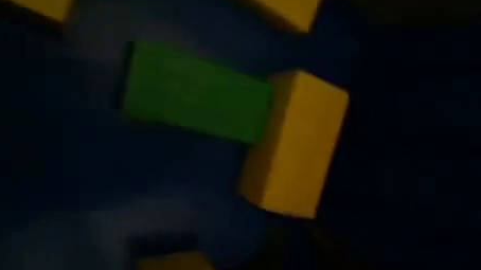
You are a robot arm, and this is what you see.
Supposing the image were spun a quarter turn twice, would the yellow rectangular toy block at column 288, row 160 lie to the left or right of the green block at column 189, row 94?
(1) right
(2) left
(2) left
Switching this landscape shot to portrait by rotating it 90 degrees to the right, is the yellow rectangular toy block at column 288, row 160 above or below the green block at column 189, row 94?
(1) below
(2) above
(1) below
